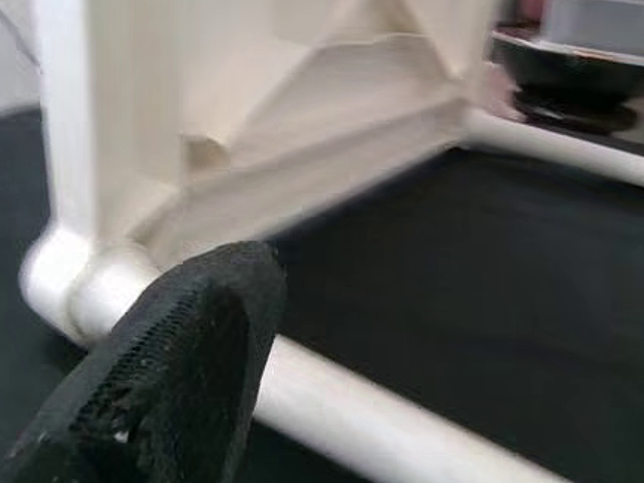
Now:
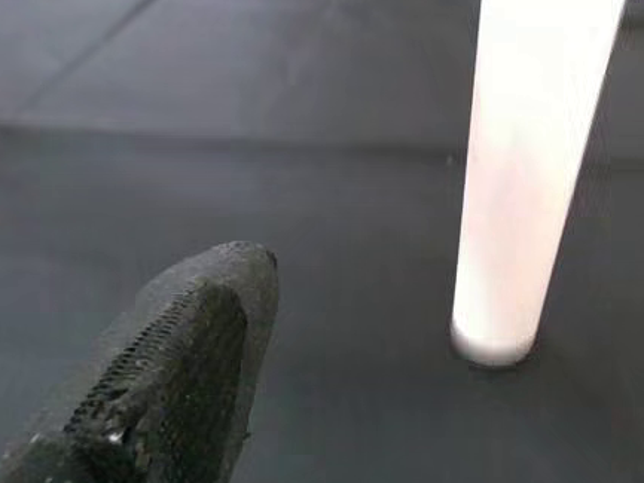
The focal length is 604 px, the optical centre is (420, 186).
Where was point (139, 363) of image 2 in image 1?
on the gripper
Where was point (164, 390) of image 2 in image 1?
on the gripper
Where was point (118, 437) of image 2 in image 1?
on the gripper
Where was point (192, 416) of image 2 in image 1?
on the gripper
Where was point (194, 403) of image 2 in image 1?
on the gripper
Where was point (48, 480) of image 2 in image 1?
on the gripper
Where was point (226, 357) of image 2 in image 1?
on the gripper
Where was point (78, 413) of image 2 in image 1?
on the gripper
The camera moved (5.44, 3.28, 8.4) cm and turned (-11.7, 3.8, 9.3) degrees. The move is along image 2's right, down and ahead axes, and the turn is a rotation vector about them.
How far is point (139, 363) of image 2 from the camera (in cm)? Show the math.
Same point in image 1: it moves with the camera, so can't triangulate
Depth ≈ 6.5 cm
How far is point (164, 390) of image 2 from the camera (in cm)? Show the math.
Same point in image 1: it moves with the camera, so can't triangulate
Depth ≈ 6.4 cm
